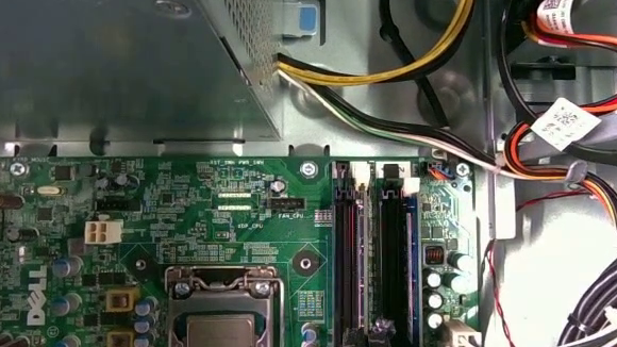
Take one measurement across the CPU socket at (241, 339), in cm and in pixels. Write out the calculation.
Actual size ≈ 5.1 cm
Edge pixels: (168, 341), (283, 338)
Size in pixels = √((283 - 168)² + (341 - 338)²) = 115 px
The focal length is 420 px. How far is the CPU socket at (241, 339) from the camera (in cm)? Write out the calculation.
Distance from the camera = focal length · actual size / size in pixels = 420 · 5.1 / 115 = 18.6 cm
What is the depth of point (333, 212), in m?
0.196
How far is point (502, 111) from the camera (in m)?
0.210
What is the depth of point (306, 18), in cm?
21.3
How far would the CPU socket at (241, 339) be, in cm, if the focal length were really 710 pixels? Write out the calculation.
Distance from the camera = focal length · actual size / size in pixels = 710 · 5.1 / 115 = 31.5 cm
